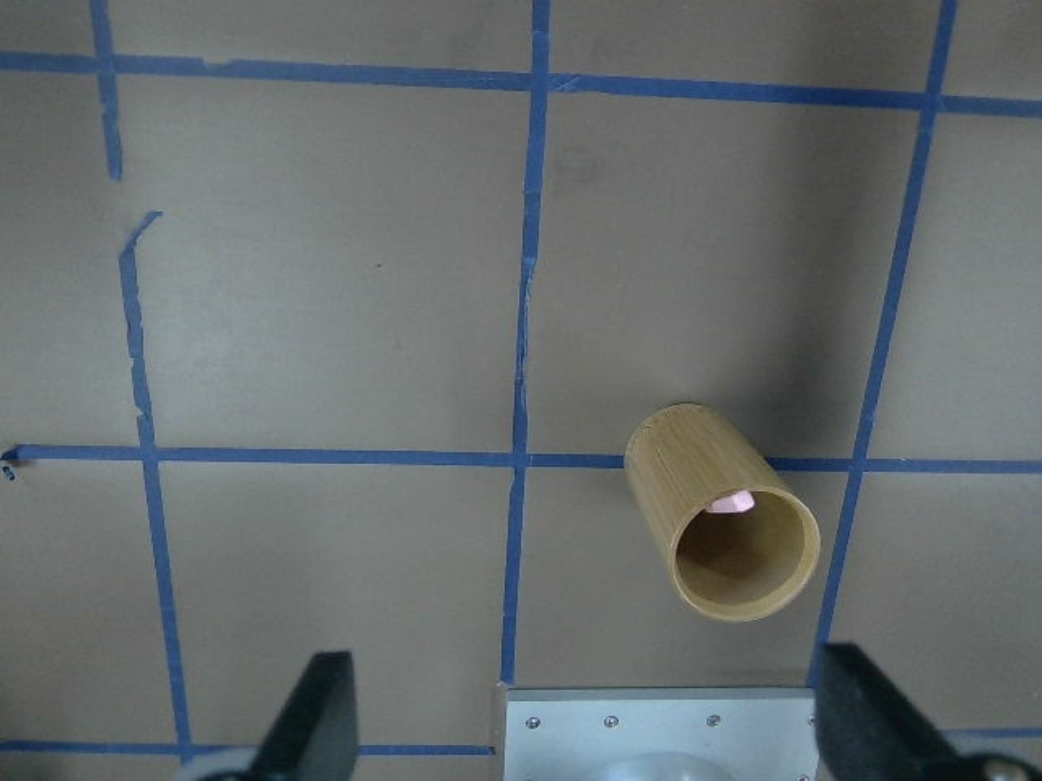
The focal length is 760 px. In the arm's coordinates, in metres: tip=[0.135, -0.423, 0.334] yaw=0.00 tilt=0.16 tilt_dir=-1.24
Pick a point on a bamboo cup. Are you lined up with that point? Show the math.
Bamboo cup: at (739, 565)
Going straight down, the gripper lands at: (515, 343)
Gap right in the picture ≈ 0.126 m
Gap up in the picture ≈ -0.121 m
Picture right, in the arm's axes = (cos(yaw), sin(yaw)) = (cos(0.00), sin(0.00)) = (1.000, 0.000)
Picture up, in the arm's axes = (-sin(yaw), cos(yaw)) = (0.000, 1.000)
Move = gap right × picture right + gap up × picture up = 0.126 × (1.000, 0.000) + (-0.121) × (0.000, 1.000) = (0.126, -0.121) m
Goal = tip + move = (0.135, -0.423) + (0.126, -0.121) = (0.261, -0.544) m
Length of the move = √(0.126² + (-0.121)²) = 0.175 m
Lined up (within 0.02 m)? 0.175 ≥ 0.02, so no
